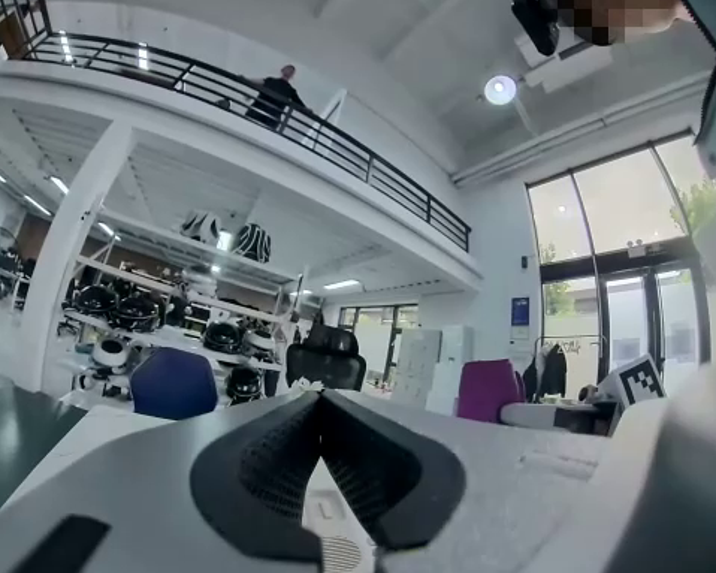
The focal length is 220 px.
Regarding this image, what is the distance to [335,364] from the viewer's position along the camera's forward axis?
1315mm

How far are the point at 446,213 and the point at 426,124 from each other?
1.92 metres

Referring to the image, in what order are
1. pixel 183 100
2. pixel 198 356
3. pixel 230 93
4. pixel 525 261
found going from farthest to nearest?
pixel 525 261 → pixel 230 93 → pixel 183 100 → pixel 198 356

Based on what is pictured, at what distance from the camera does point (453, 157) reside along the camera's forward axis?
4372 mm

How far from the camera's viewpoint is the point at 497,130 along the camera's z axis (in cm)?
405.0

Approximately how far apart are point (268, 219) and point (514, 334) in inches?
163.97

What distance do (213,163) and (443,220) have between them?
360.3 cm

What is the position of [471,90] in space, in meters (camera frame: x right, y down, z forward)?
(2.323, -3.656, 3.326)

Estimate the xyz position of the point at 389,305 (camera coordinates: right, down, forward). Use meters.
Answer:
(0.734, 0.453, 5.284)

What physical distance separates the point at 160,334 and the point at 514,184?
18.926 ft

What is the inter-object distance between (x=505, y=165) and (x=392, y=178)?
102.50 inches

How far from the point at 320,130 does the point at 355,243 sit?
5.743ft

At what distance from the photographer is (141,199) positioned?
2612 mm

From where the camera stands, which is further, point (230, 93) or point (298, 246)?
point (298, 246)

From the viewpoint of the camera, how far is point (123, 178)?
1977 mm

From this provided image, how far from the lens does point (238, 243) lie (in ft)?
5.84

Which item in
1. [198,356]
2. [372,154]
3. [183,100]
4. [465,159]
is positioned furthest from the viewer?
[465,159]

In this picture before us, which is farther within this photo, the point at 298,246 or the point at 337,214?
the point at 298,246

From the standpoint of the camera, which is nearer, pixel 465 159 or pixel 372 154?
pixel 372 154

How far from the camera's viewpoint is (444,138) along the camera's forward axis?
13.925 feet

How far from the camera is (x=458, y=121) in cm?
407.7

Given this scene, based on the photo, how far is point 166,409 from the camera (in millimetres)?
781

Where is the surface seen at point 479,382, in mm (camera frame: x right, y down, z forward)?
(147, 114, 252)
